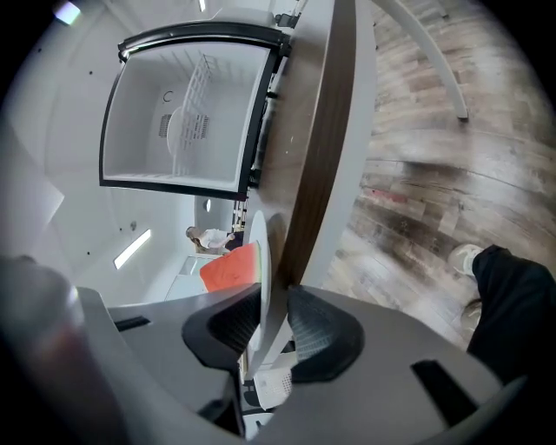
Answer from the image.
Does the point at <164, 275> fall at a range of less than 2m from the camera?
no
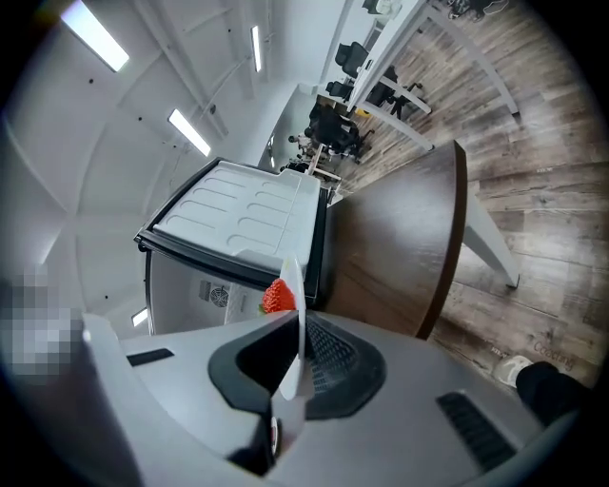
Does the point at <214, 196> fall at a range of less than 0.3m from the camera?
no
